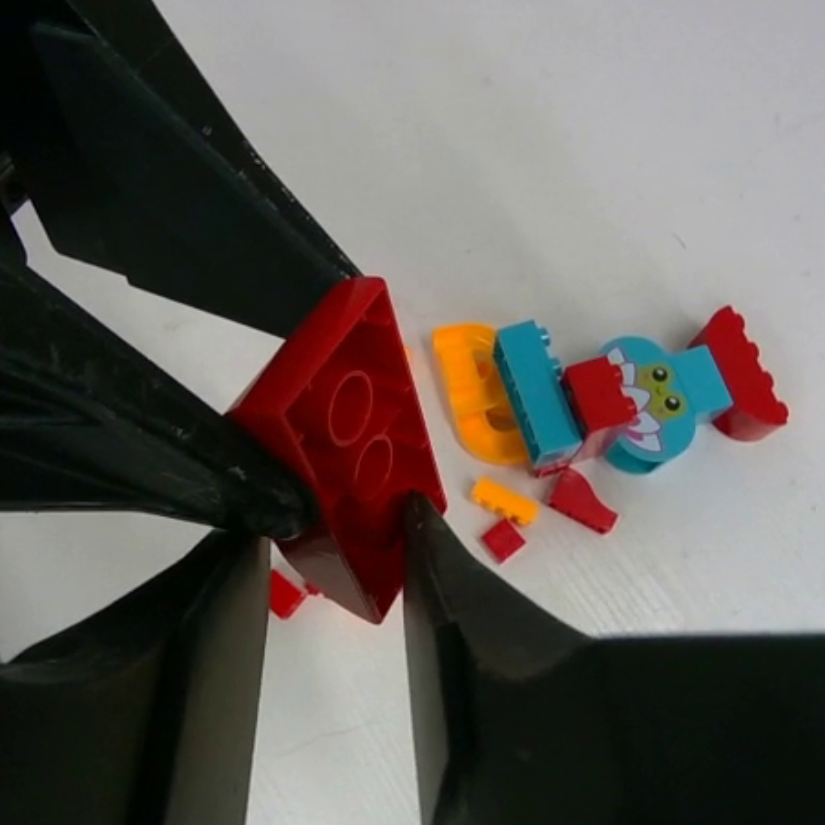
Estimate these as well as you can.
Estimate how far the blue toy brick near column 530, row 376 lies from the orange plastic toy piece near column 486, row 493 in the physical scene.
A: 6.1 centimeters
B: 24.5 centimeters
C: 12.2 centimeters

A

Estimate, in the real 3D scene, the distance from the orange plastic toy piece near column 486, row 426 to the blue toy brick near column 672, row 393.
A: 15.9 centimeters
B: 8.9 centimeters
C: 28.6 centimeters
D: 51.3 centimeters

B

